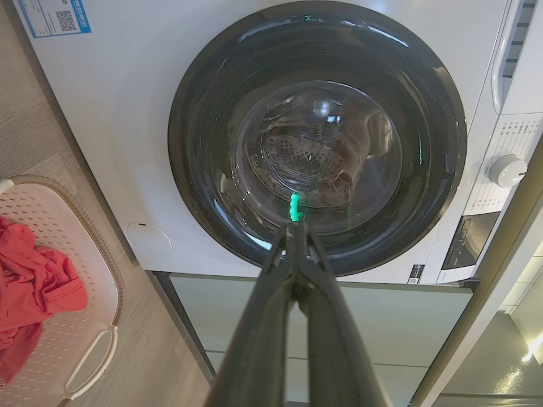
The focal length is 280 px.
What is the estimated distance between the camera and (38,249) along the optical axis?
0.45 metres

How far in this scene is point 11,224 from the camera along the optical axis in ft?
1.37

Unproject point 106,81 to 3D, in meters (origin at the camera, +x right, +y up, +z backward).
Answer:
(-0.262, 0.196, -0.458)

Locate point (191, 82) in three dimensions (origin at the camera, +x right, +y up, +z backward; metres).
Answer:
(-0.113, 0.171, -0.399)

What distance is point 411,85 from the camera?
1.102 feet

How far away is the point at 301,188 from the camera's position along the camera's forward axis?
1.711 ft

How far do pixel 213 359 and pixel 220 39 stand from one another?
1059mm

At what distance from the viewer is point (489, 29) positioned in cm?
30.0

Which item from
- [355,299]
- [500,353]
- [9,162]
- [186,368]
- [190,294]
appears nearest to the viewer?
[9,162]

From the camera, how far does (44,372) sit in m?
0.42

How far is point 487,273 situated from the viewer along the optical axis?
21.79 inches

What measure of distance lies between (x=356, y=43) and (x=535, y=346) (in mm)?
1657

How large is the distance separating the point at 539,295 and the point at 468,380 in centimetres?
51.3

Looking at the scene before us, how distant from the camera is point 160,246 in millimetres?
672

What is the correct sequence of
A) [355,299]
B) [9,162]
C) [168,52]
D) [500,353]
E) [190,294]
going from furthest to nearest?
[500,353] → [190,294] → [355,299] → [9,162] → [168,52]

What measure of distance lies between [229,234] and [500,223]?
1.755 feet

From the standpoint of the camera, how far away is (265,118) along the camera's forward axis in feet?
1.49

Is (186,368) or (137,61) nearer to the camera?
(137,61)

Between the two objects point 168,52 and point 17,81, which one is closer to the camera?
point 168,52

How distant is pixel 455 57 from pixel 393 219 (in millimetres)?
264

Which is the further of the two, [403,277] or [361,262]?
[403,277]

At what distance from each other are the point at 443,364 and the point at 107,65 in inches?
43.06

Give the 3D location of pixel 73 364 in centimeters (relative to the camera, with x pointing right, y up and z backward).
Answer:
(-29.1, -23.7, -43.3)
